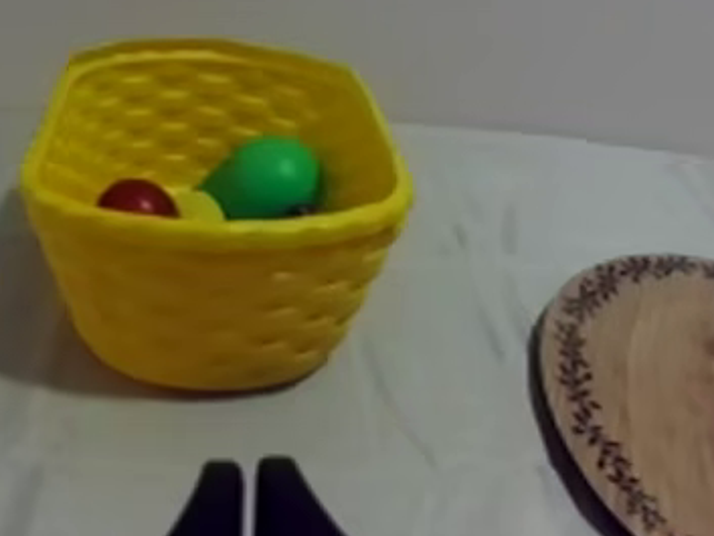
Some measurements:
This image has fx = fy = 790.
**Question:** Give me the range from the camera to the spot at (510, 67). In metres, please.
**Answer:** 0.677 m

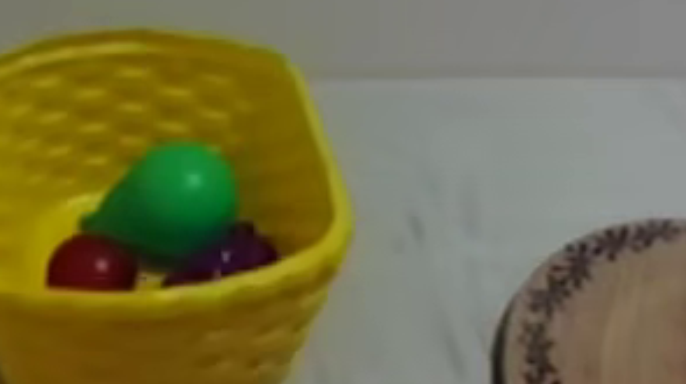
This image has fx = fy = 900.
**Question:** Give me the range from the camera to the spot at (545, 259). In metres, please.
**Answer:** 0.546 m

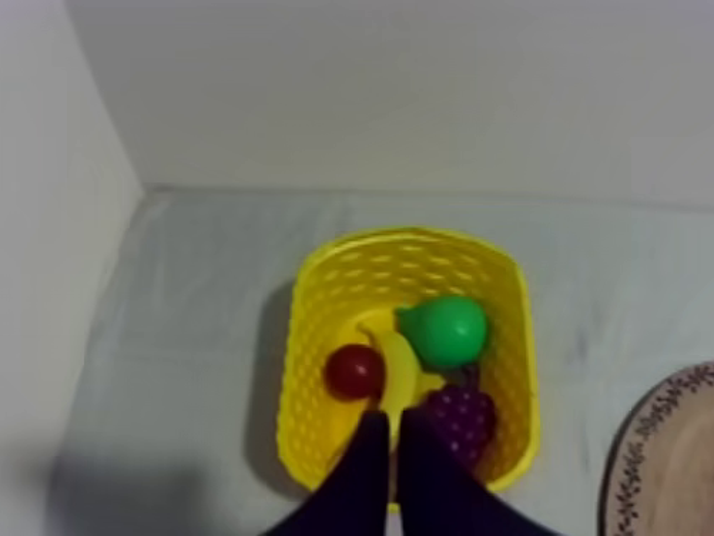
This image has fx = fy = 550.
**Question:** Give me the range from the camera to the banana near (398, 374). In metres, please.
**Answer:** 0.479 m

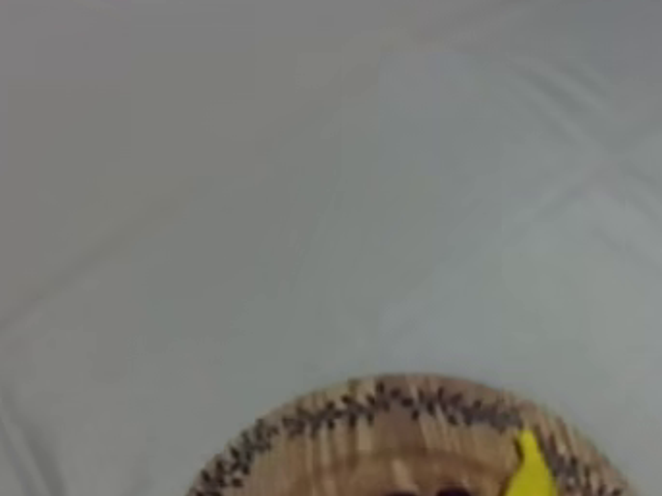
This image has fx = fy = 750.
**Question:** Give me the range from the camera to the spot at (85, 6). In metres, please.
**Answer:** 0.450 m

